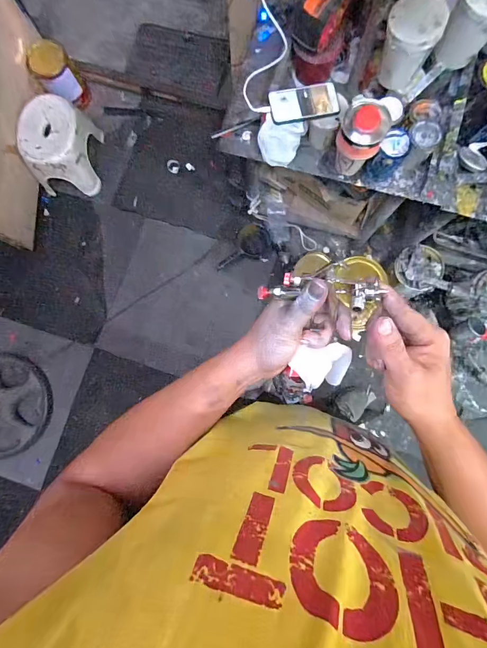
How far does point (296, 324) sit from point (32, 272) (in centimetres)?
167.0

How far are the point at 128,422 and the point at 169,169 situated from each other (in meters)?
1.39

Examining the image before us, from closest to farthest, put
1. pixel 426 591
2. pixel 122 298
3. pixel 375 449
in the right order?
1. pixel 426 591
2. pixel 375 449
3. pixel 122 298

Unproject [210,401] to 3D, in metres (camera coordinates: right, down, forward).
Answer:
(-0.035, 0.083, 0.358)

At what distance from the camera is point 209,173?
1493 millimetres

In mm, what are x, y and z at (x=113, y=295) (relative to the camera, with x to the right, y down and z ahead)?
(-567, -125, 1461)

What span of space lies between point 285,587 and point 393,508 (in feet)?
0.42

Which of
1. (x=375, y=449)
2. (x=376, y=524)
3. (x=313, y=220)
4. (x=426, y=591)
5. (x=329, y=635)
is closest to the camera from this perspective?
(x=329, y=635)

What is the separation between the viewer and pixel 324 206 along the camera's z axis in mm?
1254

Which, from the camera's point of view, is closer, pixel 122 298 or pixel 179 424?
pixel 179 424

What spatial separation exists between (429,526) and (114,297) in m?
1.42

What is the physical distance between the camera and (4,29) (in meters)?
1.27

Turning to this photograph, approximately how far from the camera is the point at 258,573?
0.619ft

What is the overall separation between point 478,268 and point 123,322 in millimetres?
1427

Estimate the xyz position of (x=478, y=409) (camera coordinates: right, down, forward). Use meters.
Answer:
(0.930, 0.340, 1.329)

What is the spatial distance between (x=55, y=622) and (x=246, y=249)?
52.28 inches

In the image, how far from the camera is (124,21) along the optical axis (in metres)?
1.72

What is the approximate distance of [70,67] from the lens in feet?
4.74

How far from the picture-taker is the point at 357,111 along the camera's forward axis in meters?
0.71

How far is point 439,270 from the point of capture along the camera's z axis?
120.2 cm

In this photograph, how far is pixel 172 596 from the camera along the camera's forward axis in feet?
0.57

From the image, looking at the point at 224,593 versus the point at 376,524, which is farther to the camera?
the point at 376,524
